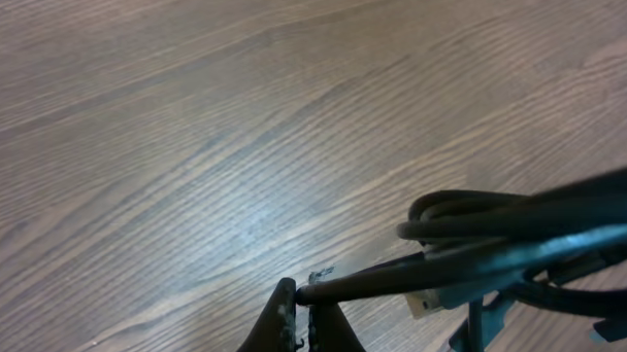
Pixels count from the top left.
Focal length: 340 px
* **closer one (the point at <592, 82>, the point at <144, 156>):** the point at <144, 156>
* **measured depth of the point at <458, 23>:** 466 mm
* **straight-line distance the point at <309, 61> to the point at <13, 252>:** 343 mm
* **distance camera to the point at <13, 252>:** 278 mm
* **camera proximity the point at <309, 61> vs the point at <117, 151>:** the point at <117, 151>
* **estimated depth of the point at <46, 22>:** 350 mm
